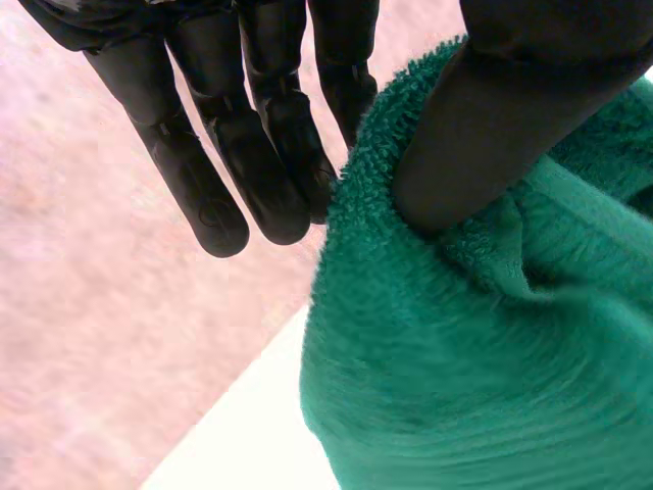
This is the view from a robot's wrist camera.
Q: Tell me the distance from the viewpoint to the surface at (208, 304).
A: Approximately 63.1 cm.
Q: camera to the surface at (24, 453) distance pls
A: Approximately 54.2 cm.
Q: What's the depth to the surface at (248, 316)?
A: Approximately 65.5 cm.
